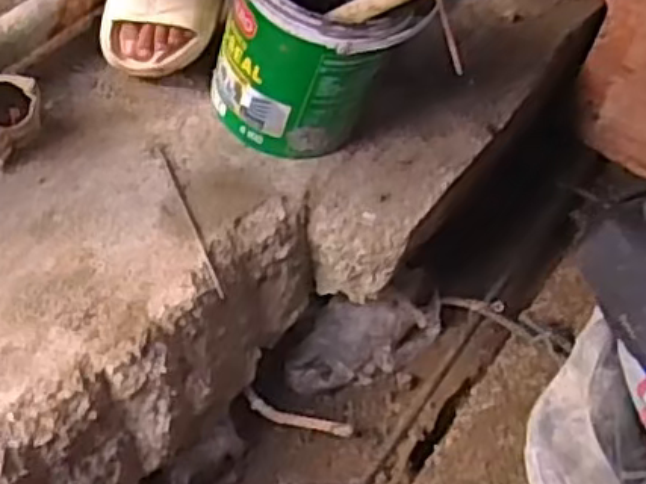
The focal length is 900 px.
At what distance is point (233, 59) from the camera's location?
0.877 meters

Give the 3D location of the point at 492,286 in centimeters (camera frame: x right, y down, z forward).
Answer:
(19.7, 5.2, 108.6)

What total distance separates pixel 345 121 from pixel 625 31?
40.3cm

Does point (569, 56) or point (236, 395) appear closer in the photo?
point (236, 395)

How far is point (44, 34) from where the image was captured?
0.905 metres

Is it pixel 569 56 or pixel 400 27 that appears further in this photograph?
pixel 569 56

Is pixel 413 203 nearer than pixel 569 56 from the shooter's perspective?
Yes

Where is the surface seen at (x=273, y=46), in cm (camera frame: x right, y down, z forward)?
(-4.7, -18.4, 83.2)

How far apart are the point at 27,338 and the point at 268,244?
262 mm

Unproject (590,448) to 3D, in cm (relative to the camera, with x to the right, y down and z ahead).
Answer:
(26.5, 20.5, 94.0)

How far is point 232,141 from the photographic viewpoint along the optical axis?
94.0cm

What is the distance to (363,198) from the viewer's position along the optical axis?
0.947m

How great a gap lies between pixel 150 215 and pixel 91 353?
0.156 meters

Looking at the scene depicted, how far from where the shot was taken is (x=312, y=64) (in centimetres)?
82.5

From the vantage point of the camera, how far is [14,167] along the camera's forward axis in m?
0.852

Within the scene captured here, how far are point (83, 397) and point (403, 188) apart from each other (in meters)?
0.403

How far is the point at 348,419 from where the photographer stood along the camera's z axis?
38.90 inches

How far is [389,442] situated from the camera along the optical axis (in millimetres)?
967

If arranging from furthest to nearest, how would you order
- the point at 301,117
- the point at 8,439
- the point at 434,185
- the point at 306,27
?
the point at 434,185, the point at 301,117, the point at 306,27, the point at 8,439

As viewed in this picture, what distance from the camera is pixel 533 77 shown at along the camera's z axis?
3.554ft

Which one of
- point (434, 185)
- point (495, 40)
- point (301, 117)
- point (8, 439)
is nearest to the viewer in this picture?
point (8, 439)

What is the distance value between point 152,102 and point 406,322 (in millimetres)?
380

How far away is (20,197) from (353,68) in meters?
0.343
